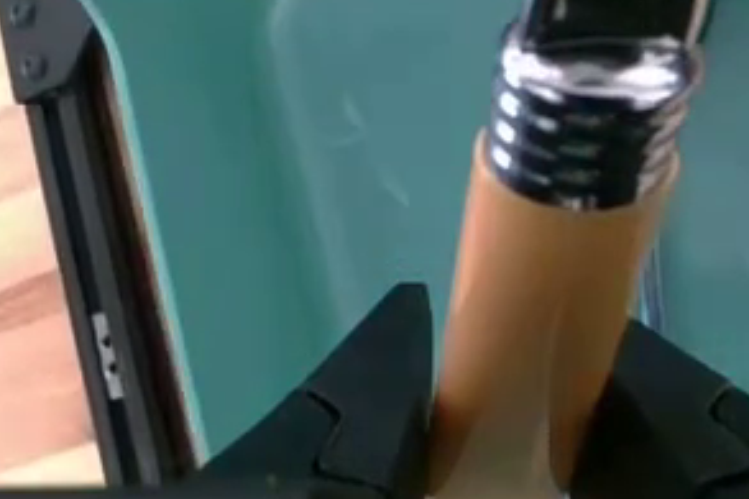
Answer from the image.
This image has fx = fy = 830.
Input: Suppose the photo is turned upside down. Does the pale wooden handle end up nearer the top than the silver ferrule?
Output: yes
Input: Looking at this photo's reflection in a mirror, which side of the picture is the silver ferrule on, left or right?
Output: left
